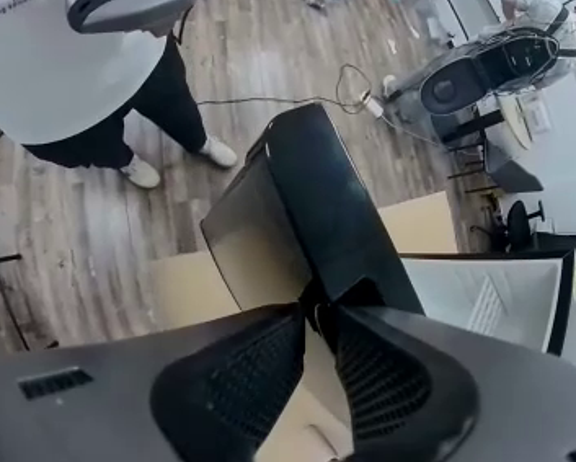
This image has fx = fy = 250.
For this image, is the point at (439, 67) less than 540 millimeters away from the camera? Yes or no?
No
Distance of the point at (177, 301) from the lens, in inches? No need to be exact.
Approximately 20 inches
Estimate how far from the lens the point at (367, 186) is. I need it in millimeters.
Approximately 1631 millimeters
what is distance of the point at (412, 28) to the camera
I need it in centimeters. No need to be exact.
Approximately 198 centimeters
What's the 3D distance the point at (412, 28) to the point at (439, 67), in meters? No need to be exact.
Approximately 1.60 meters
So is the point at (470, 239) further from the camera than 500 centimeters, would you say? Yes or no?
No
